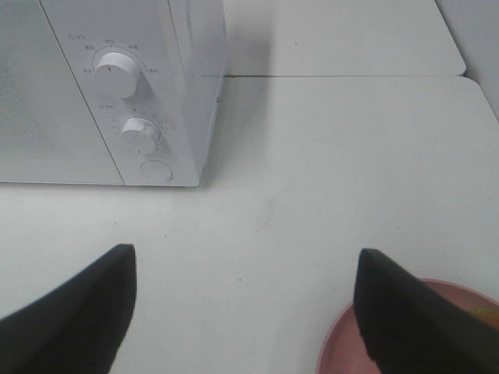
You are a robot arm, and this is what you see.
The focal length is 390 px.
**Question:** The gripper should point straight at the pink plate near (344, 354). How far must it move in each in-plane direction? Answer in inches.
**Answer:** Right: 3.3 in, down: 7.7 in.

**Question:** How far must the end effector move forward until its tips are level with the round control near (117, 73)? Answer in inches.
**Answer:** Approx. 9.4 in.

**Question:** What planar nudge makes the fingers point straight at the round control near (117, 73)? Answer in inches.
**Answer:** Left: 4.2 in, up: 1.3 in.

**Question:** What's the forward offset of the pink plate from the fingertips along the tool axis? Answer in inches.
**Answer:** Approx. 6.2 in.

